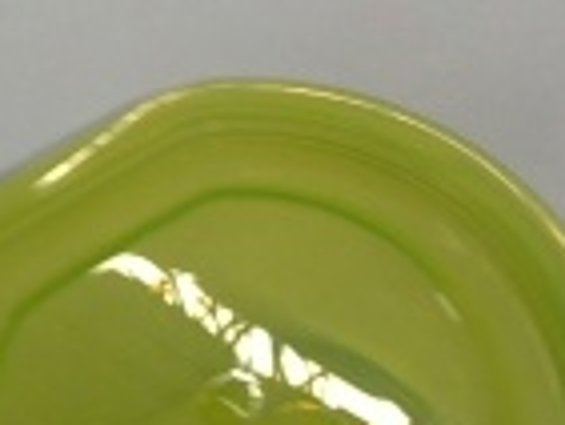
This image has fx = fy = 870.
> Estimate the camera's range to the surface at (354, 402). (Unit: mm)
175
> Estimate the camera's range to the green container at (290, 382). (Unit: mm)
177
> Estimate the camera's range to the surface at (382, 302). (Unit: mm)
186
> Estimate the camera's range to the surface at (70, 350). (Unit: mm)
178
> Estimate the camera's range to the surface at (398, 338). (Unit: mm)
182
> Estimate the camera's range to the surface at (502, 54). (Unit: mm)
224
